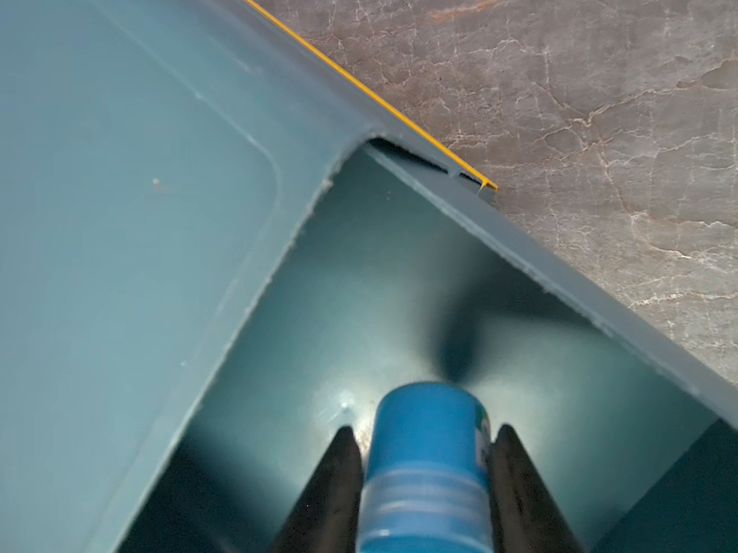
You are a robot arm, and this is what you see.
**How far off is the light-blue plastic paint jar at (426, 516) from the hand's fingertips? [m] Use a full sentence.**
The Euclidean distance from the gripper fingertips to the light-blue plastic paint jar at (426, 516) is 0.03 m.

